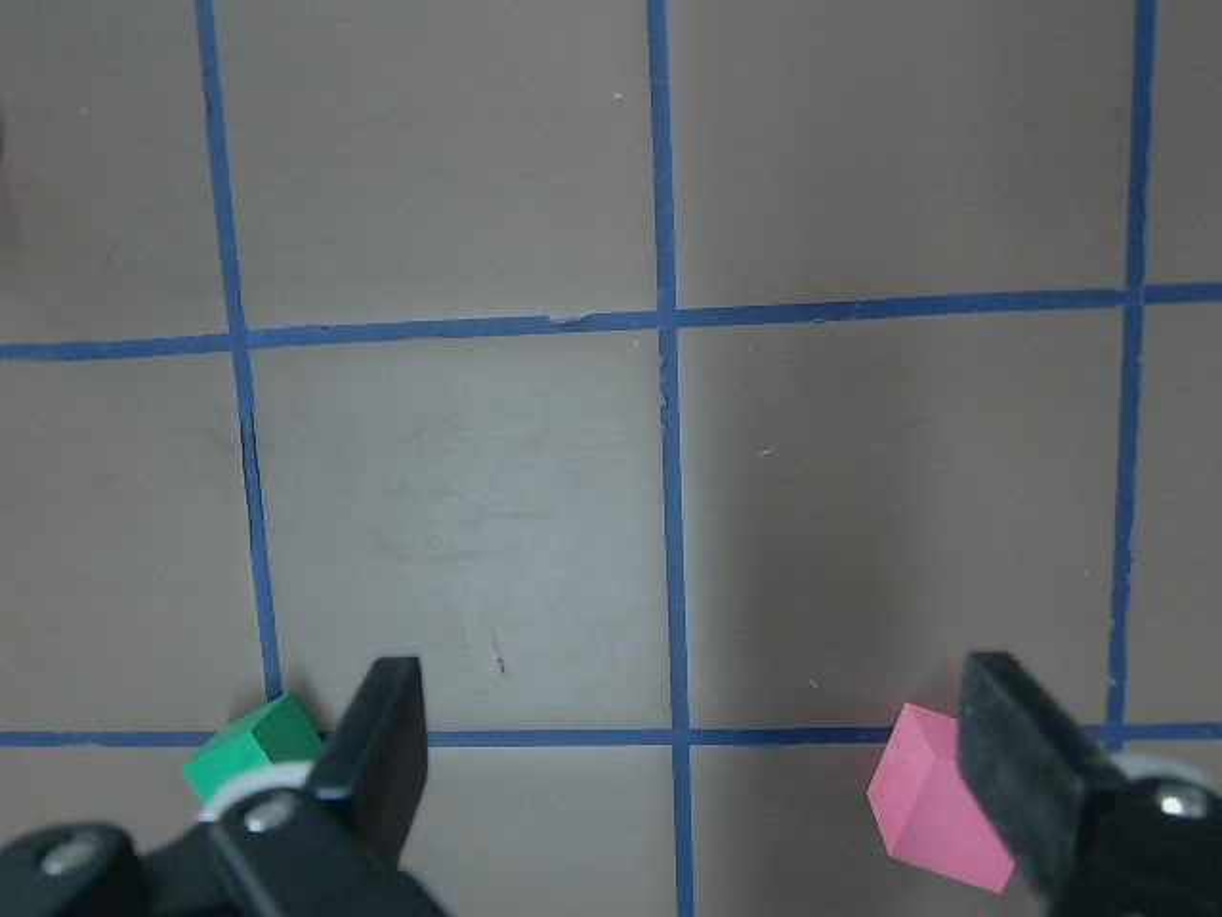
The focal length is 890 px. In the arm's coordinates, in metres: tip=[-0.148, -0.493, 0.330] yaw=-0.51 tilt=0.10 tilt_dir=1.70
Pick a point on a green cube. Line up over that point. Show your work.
Green cube: pixel (277, 734)
Spot straight below the gripper: (697, 448)
Gap right in the picture ≈ -0.237 m
Gap up in the picture ≈ -0.156 m
Picture right, in the arm's axes = (cos(yaw), sin(yaw)) = (cos(-0.51), sin(-0.51)) = (0.873, -0.488)
Picture up, in the arm's axes = (-sin(yaw), cos(yaw)) = (0.488, 0.873)
Move = gap right × picture right + gap up × picture up = -0.237 × (0.873, -0.488) + (-0.156) × (0.488, 0.873) = (-0.283, -0.021) m
Target = tip + move = (-0.148, -0.493) + (-0.283, -0.021) = (-0.431, -0.514) m
Length of the move = √((-0.283)² + (-0.021)²) = 0.284 m
Lined up to begin with (within 0.02 m)? 0.284 ≥ 0.02, so no
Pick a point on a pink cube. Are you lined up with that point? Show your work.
Pink cube: pixel (936, 830)
Spot straight below the gripper: (697, 448)
Gap right in the picture ≈ 0.118 m
Gap up in the picture ≈ -0.186 m
Picture right, in the arm's axes = (cos(yaw), sin(yaw)) = (cos(-0.51), sin(-0.51)) = (0.873, -0.488)
Picture up, in the arm's axes = (-sin(yaw), cos(yaw)) = (0.488, 0.873)
Move = gap right × picture right + gap up × picture up = 0.118 × (0.873, -0.488) + (-0.186) × (0.488, 0.873) = (0.012, -0.220) m
Target = tip + move = (-0.148, -0.493) + (0.012, -0.220) = (-0.136, -0.713) m
Length of the move = √(0.012² + (-0.220)²) = 0.220 m
Lined up (within 0.02 m)? 0.220 ≥ 0.02, so no
